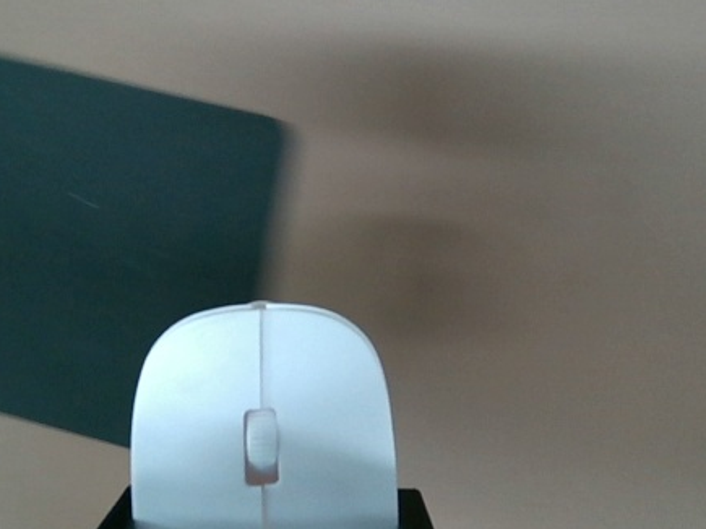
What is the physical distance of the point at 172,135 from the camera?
279mm

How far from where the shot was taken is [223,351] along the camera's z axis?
139 mm

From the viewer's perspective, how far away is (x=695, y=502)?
34.3 cm

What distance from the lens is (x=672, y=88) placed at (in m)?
0.255

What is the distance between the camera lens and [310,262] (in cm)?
30.0

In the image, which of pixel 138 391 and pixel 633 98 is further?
pixel 633 98

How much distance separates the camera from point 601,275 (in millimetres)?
291

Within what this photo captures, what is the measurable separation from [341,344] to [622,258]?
0.619 feet

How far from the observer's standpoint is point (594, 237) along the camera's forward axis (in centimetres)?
28.4

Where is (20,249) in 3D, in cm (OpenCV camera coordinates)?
(-17.0, -0.8, 31.0)

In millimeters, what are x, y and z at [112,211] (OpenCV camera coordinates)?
(-116, -26, 297)

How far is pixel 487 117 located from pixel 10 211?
9.09 inches

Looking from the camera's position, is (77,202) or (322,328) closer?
(322,328)

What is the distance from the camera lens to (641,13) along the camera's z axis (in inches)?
9.64

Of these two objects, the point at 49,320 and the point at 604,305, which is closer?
the point at 604,305

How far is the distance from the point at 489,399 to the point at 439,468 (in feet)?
0.176

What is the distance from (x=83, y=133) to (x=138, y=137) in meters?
0.027
